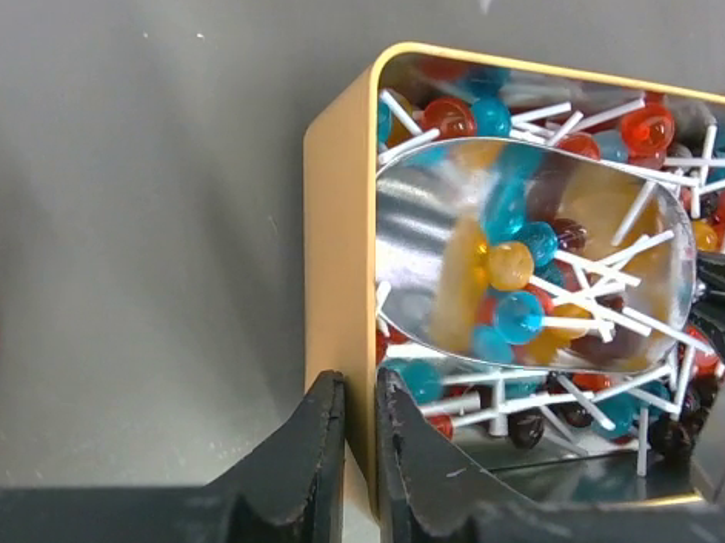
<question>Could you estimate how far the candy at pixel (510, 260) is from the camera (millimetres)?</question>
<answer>Approximately 173 mm</answer>
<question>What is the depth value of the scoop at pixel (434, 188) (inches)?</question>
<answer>Approximately 7 in</answer>
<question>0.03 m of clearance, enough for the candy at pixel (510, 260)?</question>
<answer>Yes</answer>
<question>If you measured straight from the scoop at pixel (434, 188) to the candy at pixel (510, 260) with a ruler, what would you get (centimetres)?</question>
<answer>Approximately 3 cm</answer>
